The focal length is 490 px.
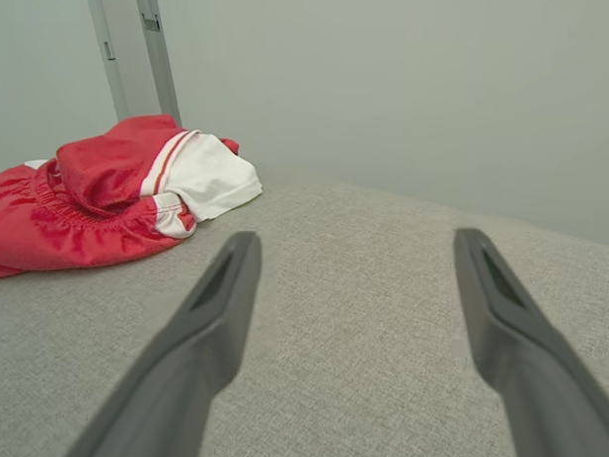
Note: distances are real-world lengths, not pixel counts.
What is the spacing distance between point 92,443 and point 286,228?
0.379 meters

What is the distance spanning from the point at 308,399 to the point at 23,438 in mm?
157

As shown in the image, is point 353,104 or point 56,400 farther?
point 353,104

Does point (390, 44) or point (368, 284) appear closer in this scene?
point (368, 284)

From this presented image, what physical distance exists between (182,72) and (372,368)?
95.9cm

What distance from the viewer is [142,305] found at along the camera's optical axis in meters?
0.361

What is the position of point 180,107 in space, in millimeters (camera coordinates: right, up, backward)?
(-287, 282, -1141)

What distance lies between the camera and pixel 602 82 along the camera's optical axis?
1.942 ft

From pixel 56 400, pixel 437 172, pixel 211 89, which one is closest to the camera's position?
pixel 56 400

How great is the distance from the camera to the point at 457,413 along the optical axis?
24.9 centimetres

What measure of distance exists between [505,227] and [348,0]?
0.504 m

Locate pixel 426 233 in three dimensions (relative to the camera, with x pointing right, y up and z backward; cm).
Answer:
(10.7, -0.5, -41.9)

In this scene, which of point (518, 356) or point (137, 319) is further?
point (137, 319)

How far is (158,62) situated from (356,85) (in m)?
0.517

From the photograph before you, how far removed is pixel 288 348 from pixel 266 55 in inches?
28.94

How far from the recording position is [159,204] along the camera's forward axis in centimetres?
43.3

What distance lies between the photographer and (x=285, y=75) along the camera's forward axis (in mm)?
907

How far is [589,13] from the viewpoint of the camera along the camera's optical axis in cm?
56.8

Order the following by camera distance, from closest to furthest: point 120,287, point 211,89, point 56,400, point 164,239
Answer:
point 56,400, point 120,287, point 164,239, point 211,89

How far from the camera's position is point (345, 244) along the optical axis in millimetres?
408

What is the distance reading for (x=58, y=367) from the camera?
0.320 metres

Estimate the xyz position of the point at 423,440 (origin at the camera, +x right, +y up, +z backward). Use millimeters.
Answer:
(59, -104, -239)

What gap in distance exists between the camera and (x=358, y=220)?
0.447 metres
